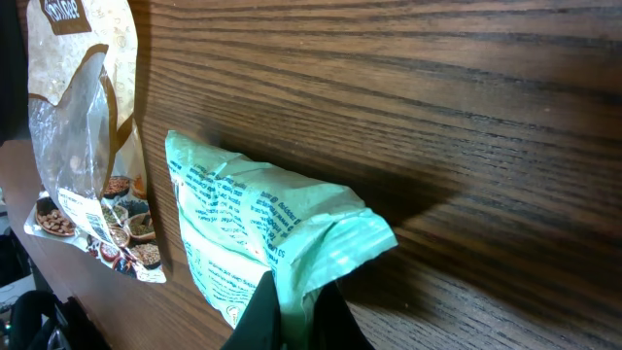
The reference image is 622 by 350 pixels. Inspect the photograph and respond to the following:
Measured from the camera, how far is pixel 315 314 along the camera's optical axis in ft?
0.25

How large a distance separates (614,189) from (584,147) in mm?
11

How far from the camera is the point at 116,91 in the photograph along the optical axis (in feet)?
0.59

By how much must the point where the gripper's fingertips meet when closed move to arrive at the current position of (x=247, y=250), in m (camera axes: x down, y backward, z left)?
(-0.009, -0.012, 0.020)

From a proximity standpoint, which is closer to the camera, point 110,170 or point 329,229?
point 329,229

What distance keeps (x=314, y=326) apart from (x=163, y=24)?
165 millimetres

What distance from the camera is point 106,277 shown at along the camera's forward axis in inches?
12.37

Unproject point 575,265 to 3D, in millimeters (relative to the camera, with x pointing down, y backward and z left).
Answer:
(22, -75, -65)

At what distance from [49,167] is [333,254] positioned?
0.782 ft

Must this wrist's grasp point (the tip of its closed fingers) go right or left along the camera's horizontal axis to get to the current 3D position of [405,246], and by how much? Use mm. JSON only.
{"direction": "right", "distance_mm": 32}

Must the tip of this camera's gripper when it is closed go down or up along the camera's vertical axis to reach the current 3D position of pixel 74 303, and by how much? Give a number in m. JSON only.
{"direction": "down", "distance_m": 0.140}

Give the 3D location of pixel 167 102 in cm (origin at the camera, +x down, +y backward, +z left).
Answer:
(-4.0, -17.6, 7.9)

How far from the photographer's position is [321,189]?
0.09 metres

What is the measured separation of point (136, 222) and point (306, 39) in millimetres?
161

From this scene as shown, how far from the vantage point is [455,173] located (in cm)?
8.8

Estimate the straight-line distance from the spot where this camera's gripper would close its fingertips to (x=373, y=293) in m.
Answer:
0.03

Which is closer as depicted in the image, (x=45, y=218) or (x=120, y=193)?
(x=120, y=193)

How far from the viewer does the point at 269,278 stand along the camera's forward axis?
0.09 metres

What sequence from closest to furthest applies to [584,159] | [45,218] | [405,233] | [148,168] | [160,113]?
1. [584,159]
2. [405,233]
3. [160,113]
4. [148,168]
5. [45,218]

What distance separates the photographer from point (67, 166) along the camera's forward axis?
0.21 meters

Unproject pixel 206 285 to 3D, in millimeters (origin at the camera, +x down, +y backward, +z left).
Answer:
(48, -134, 43)

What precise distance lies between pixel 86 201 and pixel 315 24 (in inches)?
7.00

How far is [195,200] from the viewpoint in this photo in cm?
12.1

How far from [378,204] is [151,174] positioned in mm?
162

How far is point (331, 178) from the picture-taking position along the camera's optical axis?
0.377ft

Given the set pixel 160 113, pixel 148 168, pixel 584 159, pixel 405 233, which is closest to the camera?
pixel 584 159

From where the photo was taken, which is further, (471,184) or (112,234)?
(112,234)
